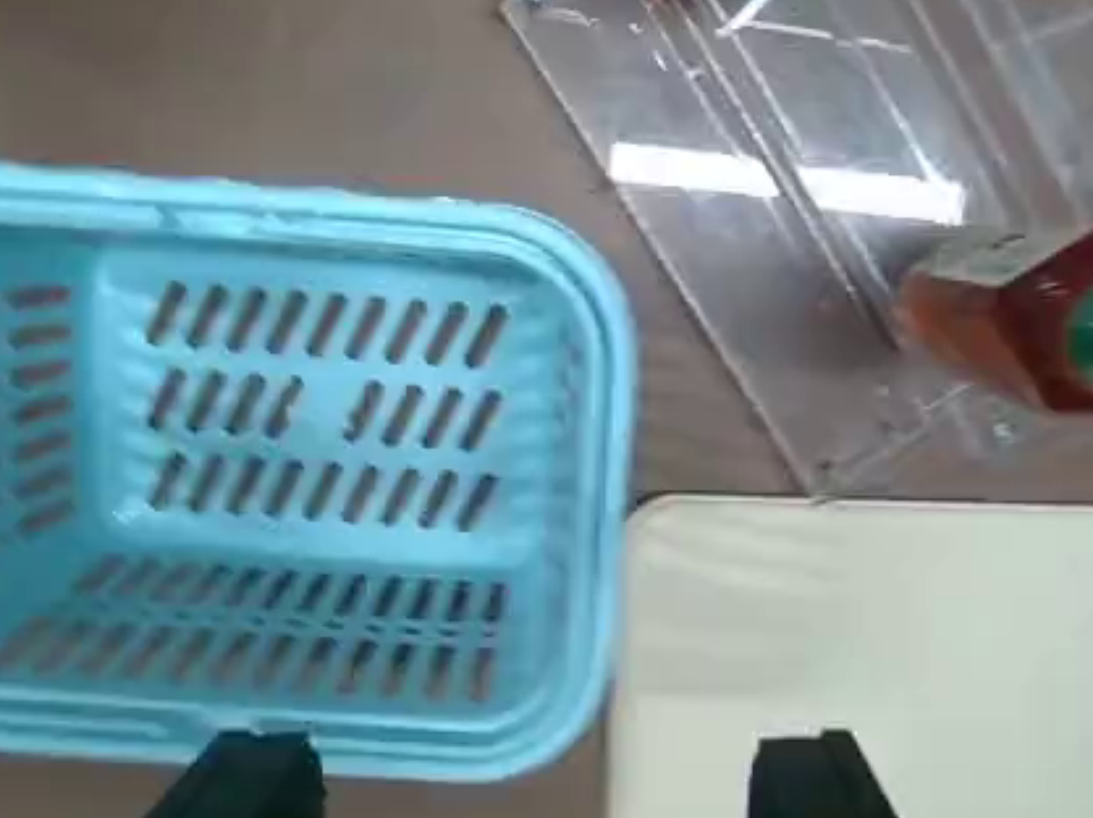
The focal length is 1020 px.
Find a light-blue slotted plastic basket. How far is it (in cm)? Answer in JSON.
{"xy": [166, 465], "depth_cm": 56.8}
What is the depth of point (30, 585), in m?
0.49
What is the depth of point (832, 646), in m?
0.59
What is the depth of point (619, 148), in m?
0.54
